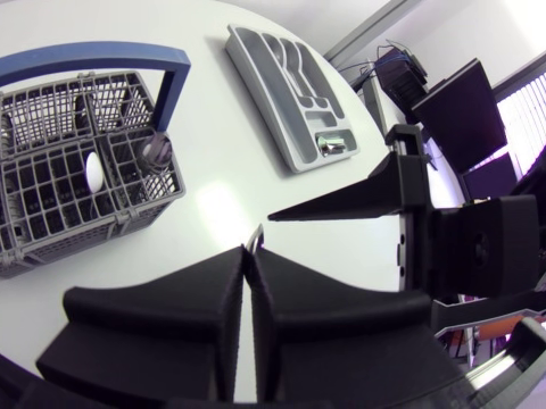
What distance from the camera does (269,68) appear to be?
20.50 inches

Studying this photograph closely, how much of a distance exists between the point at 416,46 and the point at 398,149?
2.21 metres

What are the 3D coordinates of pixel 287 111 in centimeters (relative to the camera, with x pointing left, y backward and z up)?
(-3.3, -52.5, 19.6)

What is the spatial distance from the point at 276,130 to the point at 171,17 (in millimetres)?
365

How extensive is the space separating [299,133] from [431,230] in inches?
16.85

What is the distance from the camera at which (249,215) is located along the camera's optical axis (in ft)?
1.31

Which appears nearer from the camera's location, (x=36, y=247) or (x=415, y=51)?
(x=36, y=247)

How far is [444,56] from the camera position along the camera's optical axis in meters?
1.47

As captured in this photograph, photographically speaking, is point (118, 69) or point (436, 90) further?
point (436, 90)

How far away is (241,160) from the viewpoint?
1.390 feet

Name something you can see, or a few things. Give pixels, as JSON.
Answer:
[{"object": "drawer tray", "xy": [294, 92]}]

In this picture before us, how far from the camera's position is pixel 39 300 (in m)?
0.18

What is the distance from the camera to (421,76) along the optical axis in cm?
108.8

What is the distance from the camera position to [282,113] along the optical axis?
1.740ft

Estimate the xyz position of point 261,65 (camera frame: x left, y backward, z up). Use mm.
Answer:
(22, -531, 319)

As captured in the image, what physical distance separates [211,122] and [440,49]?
2.11 meters

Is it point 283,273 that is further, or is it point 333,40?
point 333,40

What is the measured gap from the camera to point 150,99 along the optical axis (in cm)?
21.5
